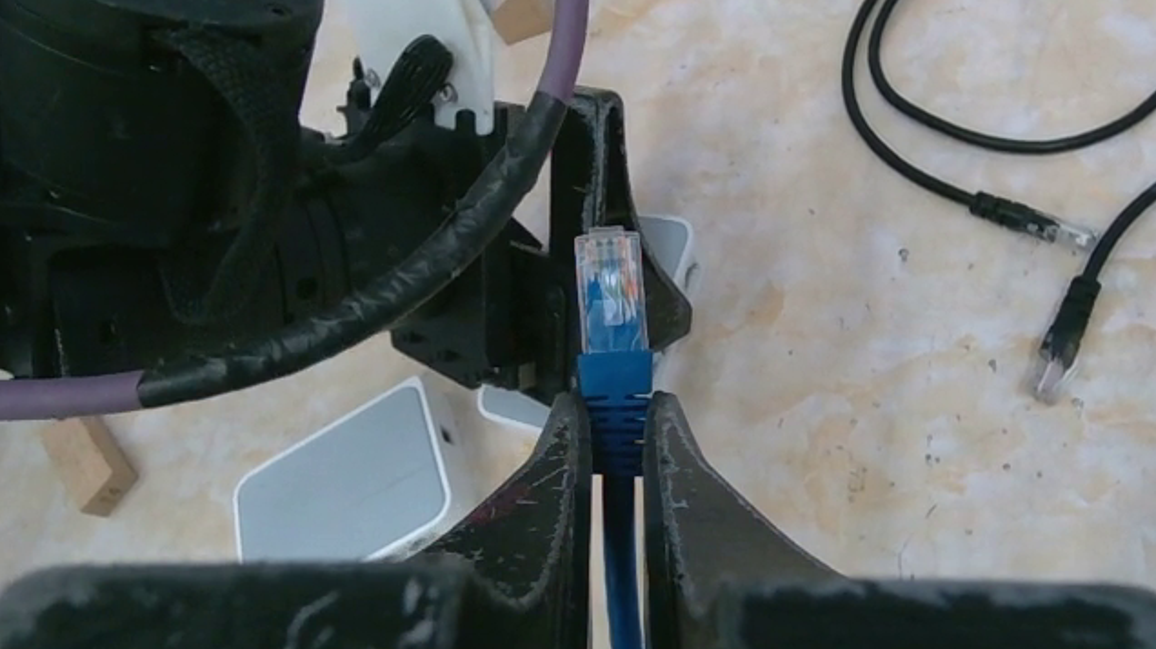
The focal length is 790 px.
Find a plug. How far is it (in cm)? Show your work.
Position in the image: (1062, 340)
Endpoints: (1041, 402), (1084, 276)
Apparent size = √((1084 - 1041)² + (402 - 276)²) = 133 px
True size ≈ 4.7 cm
Distance = focal length × true size / apparent size = 790 × 4.7 / 133 = 27.9 cm
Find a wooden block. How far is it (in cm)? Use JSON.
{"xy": [99, 475], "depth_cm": 39.8}
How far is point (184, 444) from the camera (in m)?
0.41
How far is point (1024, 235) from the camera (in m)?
0.30
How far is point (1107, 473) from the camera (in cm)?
25.3
